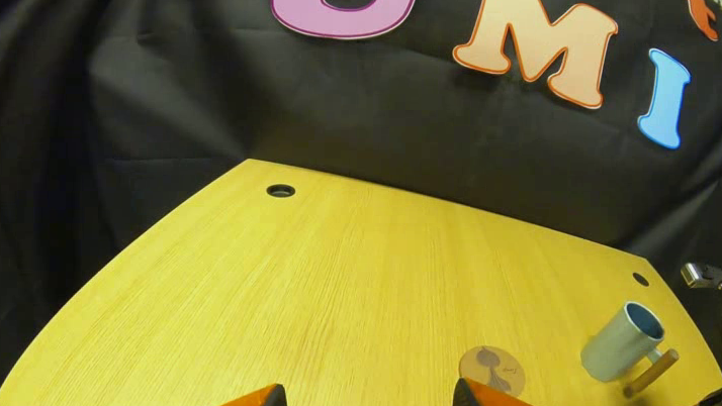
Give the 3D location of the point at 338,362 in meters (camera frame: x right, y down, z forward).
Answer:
(-0.023, 0.168, 0.269)

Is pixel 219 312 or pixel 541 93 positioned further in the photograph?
pixel 541 93

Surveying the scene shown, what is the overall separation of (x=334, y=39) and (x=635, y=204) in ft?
2.626

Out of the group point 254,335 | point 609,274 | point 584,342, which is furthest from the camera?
point 609,274

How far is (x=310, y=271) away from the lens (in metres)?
0.390

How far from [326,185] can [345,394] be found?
0.472m

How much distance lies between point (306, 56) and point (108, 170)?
510 millimetres

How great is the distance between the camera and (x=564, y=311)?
1.299 ft

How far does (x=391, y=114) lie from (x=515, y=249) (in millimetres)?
372

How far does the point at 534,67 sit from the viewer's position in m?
0.516

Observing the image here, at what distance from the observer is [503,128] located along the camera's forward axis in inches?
23.09

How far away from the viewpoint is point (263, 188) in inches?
22.90

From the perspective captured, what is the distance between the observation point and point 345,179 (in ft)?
2.259

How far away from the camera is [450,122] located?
59.8cm

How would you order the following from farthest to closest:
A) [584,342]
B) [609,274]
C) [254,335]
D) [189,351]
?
[609,274] → [584,342] → [254,335] → [189,351]

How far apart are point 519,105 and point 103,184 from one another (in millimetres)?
908

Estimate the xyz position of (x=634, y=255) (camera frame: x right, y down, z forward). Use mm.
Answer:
(764, 122, 658)

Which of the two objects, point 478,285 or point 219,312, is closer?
point 219,312

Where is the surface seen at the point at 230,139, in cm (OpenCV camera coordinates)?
(-27.9, -16.3, 64.8)

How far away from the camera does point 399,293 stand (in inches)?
15.00

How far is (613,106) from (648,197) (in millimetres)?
288

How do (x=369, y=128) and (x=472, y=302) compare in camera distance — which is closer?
(x=472, y=302)

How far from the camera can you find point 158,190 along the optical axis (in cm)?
63.4
